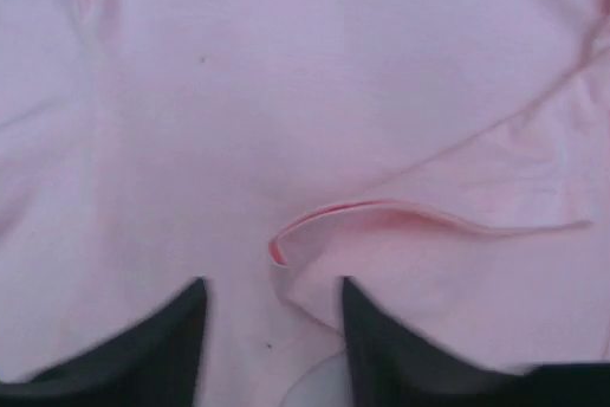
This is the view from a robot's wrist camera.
The Euclidean distance from the gripper fingertips to the pink cloth at (272, 117) is 0.109 m.
